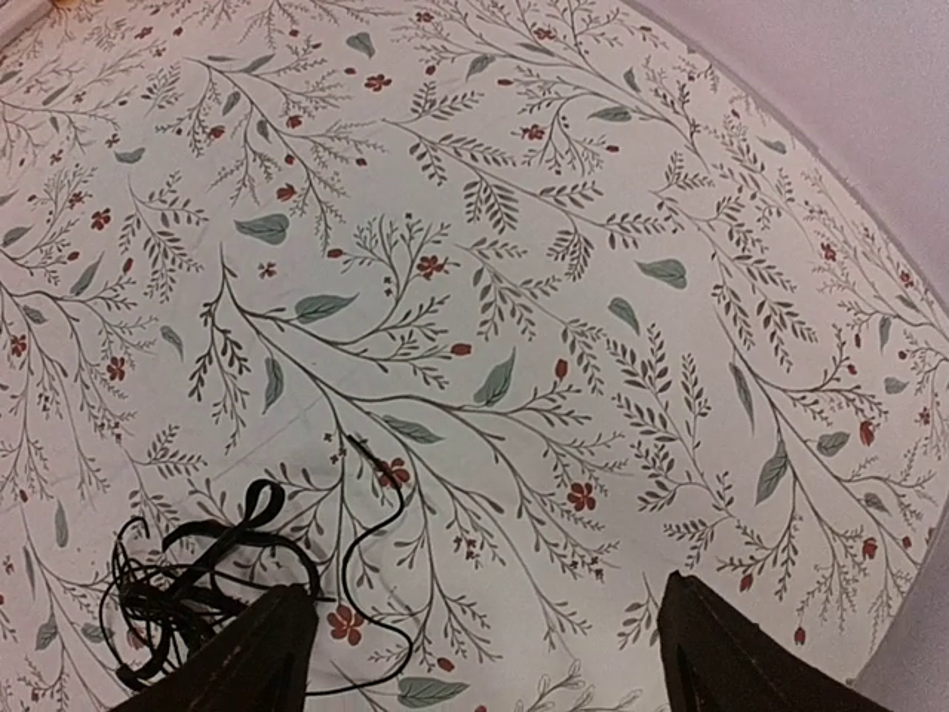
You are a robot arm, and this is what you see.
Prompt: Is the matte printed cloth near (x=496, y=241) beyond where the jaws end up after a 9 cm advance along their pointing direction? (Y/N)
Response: Y.

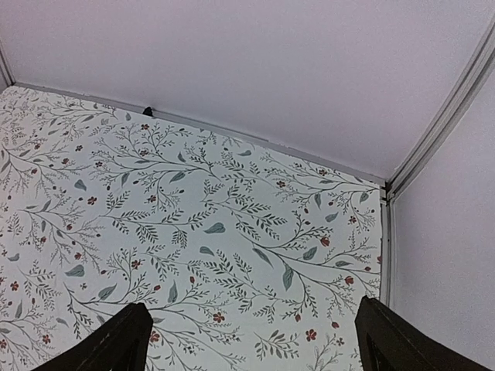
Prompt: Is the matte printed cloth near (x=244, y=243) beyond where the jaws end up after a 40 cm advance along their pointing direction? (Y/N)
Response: N.

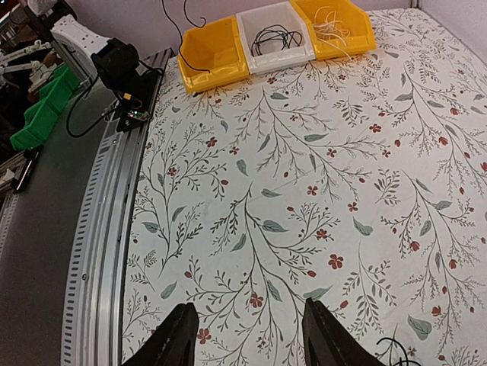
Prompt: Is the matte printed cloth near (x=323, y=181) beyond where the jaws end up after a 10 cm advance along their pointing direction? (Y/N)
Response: Y.

